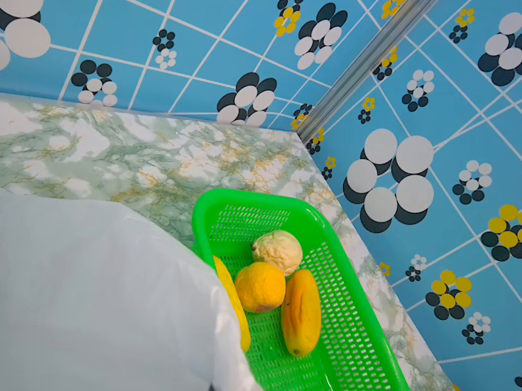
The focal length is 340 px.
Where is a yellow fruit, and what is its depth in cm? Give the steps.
Pixel: (302, 304)
Opposite edges: (281, 313), (321, 313)
Size in the image = 321 - 281 = 40 px
Real size ≈ 5.6 cm
Depth = focal length · real size / size in the image = 340 · 5.6 / 40 = 47.6 cm
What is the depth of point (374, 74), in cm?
81.2
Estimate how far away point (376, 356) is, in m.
0.474
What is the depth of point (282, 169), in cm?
77.5
